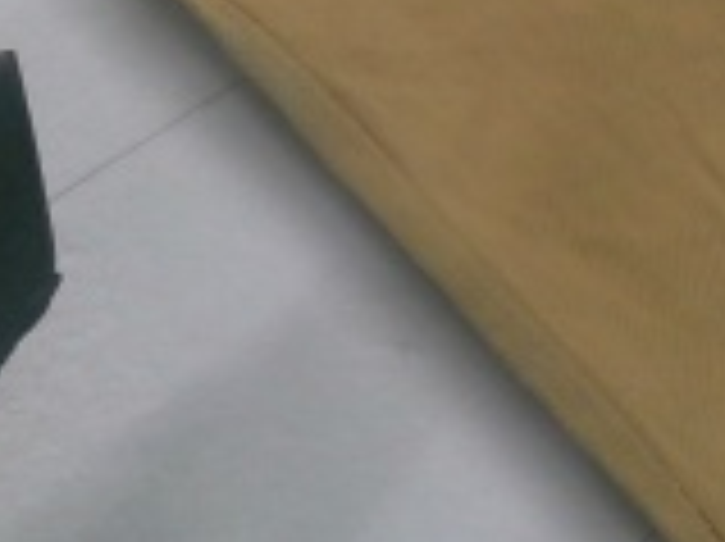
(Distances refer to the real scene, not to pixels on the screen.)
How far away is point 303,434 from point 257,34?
0.215 feet

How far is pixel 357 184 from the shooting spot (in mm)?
152

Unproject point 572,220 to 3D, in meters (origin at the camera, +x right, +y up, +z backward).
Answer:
(0.033, 0.008, -0.156)

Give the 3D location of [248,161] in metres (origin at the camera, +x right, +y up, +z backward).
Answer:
(-0.018, 0.017, -0.157)

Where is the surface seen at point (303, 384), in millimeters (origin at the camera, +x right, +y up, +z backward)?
(-8, -16, -143)

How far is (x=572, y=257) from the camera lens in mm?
153

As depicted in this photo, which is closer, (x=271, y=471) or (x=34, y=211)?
(x=34, y=211)

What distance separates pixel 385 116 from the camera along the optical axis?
161mm

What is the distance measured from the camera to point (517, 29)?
169 millimetres

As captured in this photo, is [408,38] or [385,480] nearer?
[385,480]

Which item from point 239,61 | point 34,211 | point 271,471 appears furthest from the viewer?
point 239,61

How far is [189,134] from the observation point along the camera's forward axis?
0.158 metres

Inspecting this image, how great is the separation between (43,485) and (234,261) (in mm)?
40

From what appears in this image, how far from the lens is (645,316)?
15.0cm

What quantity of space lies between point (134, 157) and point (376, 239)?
0.040m

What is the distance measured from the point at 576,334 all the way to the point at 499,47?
0.172ft

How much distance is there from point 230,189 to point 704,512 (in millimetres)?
84

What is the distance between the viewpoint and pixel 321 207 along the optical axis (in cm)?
15.5

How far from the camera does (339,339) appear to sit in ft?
0.480

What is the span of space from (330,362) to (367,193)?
0.087 ft

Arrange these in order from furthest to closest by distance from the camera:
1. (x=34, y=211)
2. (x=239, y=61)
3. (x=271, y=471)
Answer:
1. (x=239, y=61)
2. (x=271, y=471)
3. (x=34, y=211)

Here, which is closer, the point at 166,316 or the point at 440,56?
the point at 166,316

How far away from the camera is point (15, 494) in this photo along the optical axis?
0.135m
